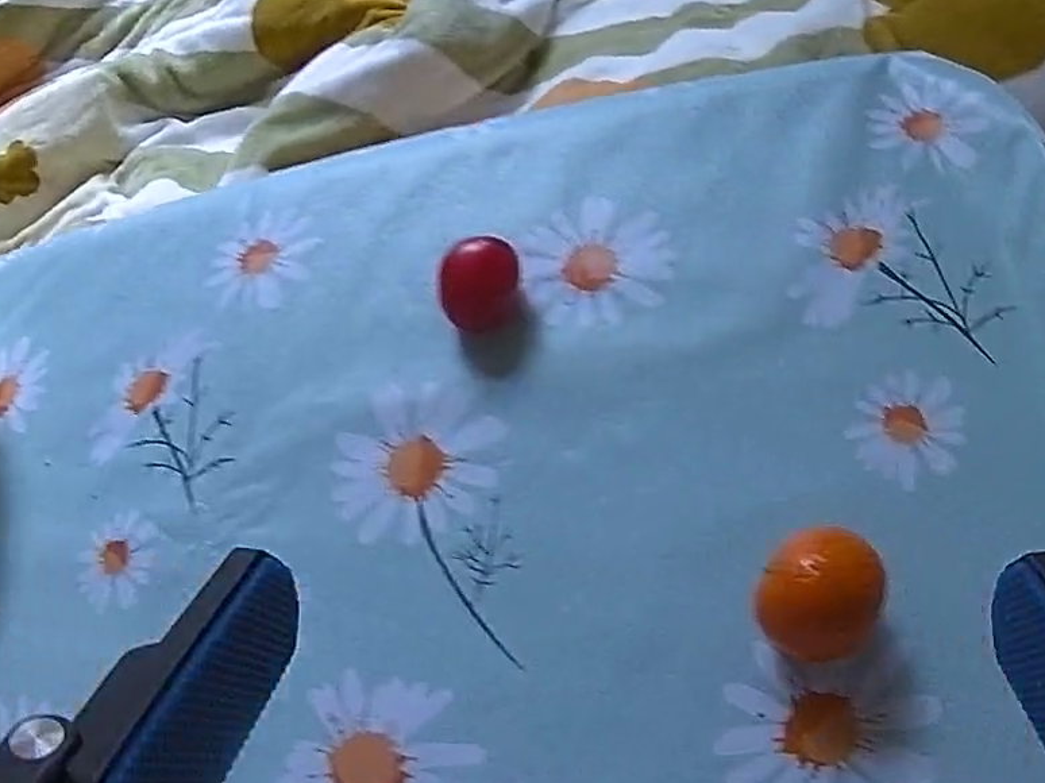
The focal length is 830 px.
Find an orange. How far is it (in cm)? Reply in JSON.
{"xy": [820, 596], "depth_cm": 20.3}
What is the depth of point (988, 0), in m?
0.499
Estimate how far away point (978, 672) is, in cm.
21.4
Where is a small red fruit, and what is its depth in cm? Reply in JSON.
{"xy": [482, 278], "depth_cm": 28.5}
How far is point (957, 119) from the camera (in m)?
0.325
